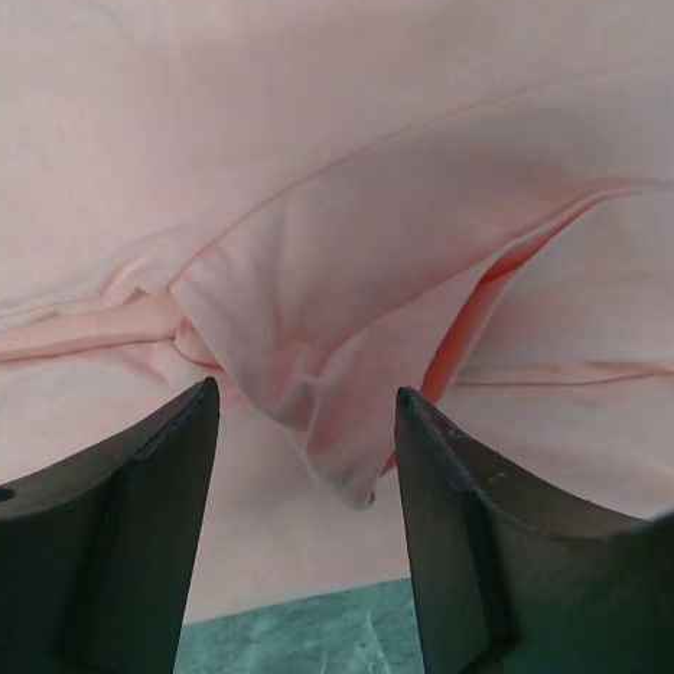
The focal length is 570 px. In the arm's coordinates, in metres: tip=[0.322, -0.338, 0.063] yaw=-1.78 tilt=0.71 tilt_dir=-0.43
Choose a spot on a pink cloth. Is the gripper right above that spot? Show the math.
Pink cloth: at (501, 198)
Spot straight below the gripper: (290, 363)
Error right in the image ≈ 0.073 m
Error up in the image ≈ 0.054 m
Image right, in the arm's axes = (cos(yaw), sin(yaw)) = (cos(-1.78), sin(-1.78)) = (-0.208, -0.978)
Image up, in the arm's axes = (-sin(yaw), cos(yaw)) = (0.978, -0.208)
Move = error right × image right + error up × image up = 0.073 × (-0.208, -0.978) + 0.054 × (0.978, -0.208) = (0.038, -0.083) m
Target = tip + move = (0.322, -0.338) + (0.038, -0.083) = (0.360, -0.421) m
Distance to move = √(0.038² + (-0.083)²) = 0.091 m
Lined up (within 0.02 m)? 0.091 ≥ 0.02, so no
